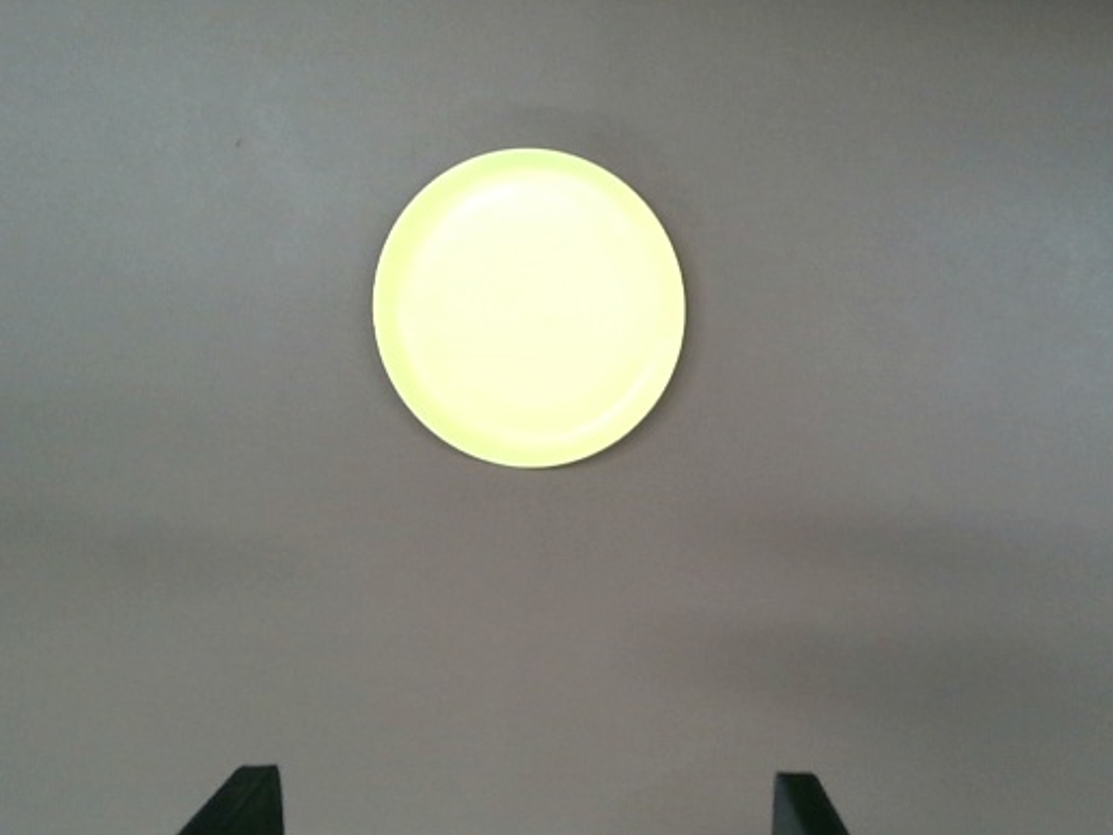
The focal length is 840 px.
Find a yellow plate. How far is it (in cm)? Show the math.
Pixel: (531, 307)
Opposite edges: (528, 149), (528, 467)
Size in the image = 467 - 149 = 318 px
Actual size ~ 18.8 cm
Depth = focal length * actual size / size in the image = 840 * 18.8 / 318 = 49.7 cm
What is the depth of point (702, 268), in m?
0.505
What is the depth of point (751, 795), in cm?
57.2
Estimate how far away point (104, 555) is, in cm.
55.2
